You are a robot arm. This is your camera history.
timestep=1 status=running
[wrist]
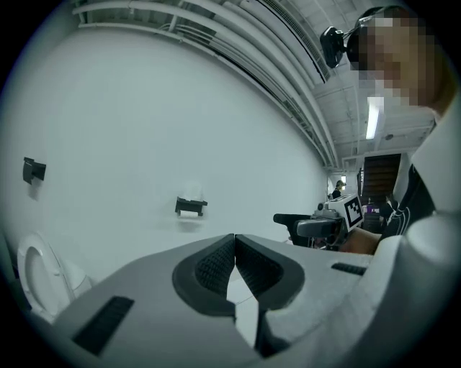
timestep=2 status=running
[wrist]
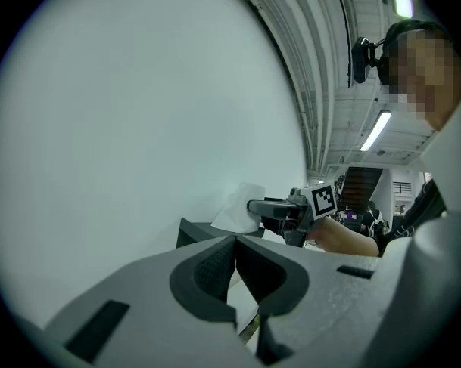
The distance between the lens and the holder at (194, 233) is 16.0 centimeters.
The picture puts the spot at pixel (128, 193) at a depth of 12.5 centimeters.
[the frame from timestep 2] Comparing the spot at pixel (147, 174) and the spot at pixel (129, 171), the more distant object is the spot at pixel (147, 174).
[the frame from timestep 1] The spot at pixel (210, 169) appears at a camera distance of 75.0 centimeters.
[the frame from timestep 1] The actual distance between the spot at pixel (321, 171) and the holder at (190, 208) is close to 361.5 centimeters.
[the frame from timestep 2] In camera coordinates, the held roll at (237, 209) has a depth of 22.6 centimeters.
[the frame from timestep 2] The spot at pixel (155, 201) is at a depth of 15.6 centimeters.
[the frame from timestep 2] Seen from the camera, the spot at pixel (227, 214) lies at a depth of 22.6 centimeters.
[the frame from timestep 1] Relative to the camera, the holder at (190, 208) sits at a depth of 65.7 centimeters.
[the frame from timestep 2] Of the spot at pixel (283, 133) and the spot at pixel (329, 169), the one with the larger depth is the spot at pixel (329, 169).
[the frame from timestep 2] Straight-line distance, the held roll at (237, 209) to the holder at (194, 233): 9.8 centimeters.
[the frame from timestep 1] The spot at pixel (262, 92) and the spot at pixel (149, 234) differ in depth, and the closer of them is the spot at pixel (149, 234).
